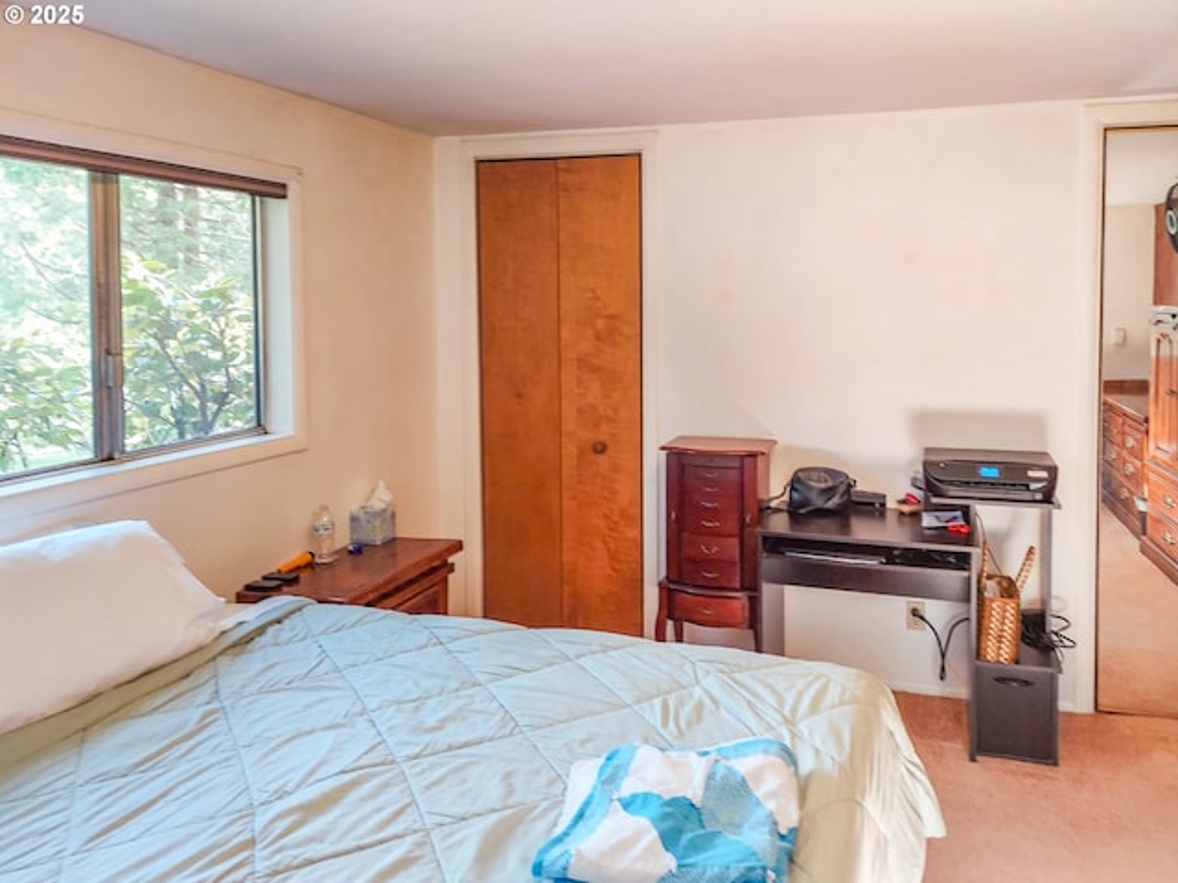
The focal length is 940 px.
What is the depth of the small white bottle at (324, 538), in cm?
326.4
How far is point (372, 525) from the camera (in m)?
3.46
